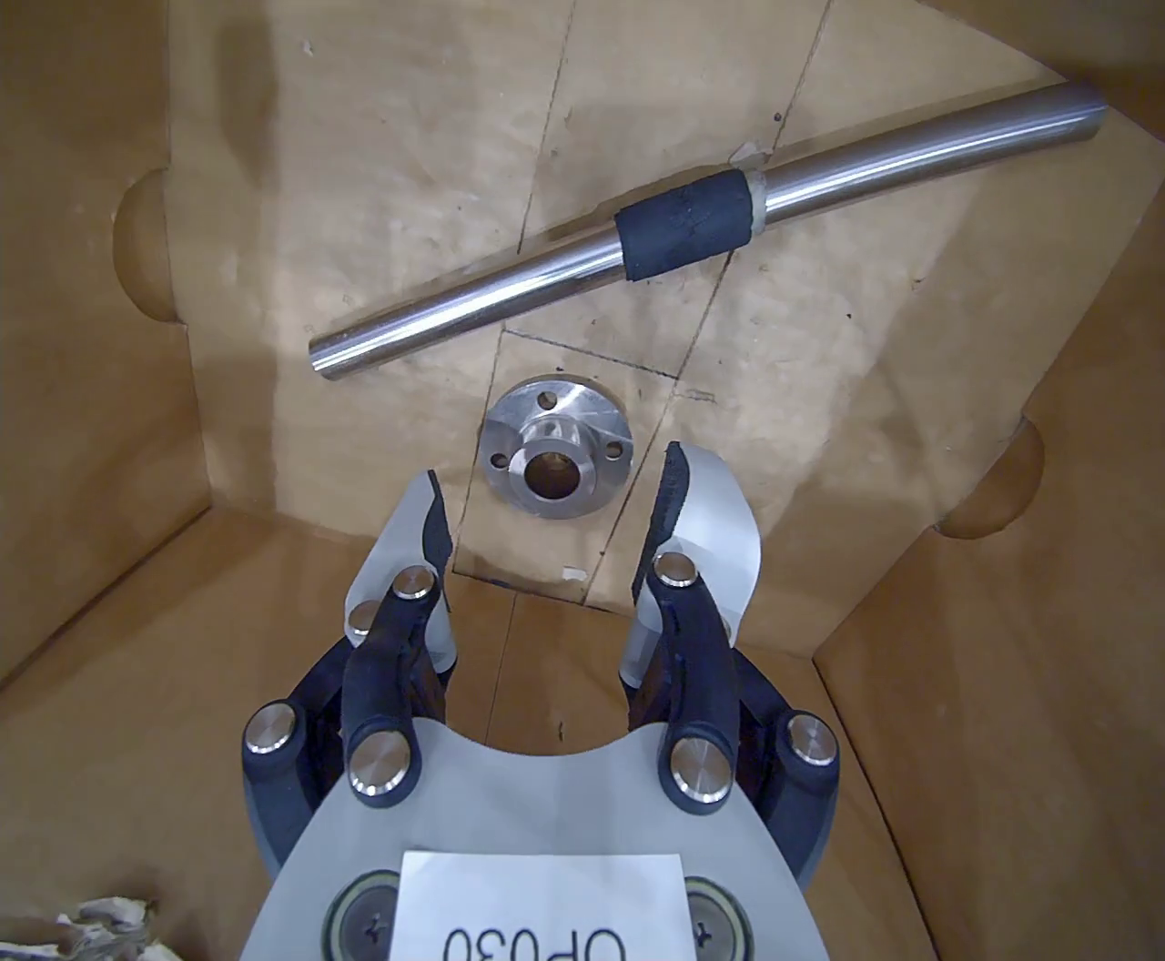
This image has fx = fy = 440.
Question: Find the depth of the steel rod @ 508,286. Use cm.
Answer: 12.1 cm

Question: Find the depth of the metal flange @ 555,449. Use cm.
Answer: 14.8 cm

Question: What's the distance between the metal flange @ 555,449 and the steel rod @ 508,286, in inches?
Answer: 2.1 in

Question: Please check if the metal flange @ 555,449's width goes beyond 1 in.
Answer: yes

